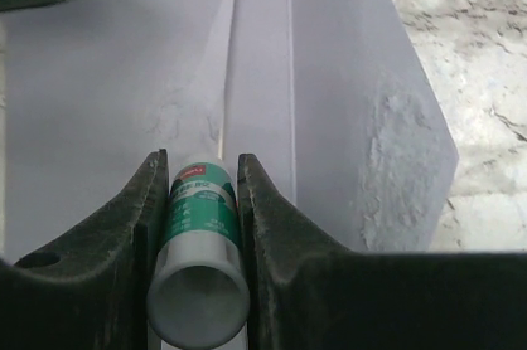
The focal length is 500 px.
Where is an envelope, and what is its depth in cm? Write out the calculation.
Location: (252, 35)
Opposite edges: (7, 66), (416, 58)
Span in the image = √((416 − 7)² + (66 − 58)²) = 409 px
True span ≈ 16.0 cm
Distance from the camera = focal length × true span ÷ span in the image = 500 × 16.0 ÷ 409 = 19.6 cm
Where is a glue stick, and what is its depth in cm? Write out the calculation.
Location: (198, 288)
Opposite edges: (159, 254), (240, 254)
Span in the image = 240 − 159 = 81 px
True span ≈ 1.7 cm
Distance from the camera = focal length × true span ÷ span in the image = 500 × 1.7 ÷ 81 = 10.5 cm
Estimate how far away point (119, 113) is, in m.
0.190
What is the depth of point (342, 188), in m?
0.188
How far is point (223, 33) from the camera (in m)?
0.193
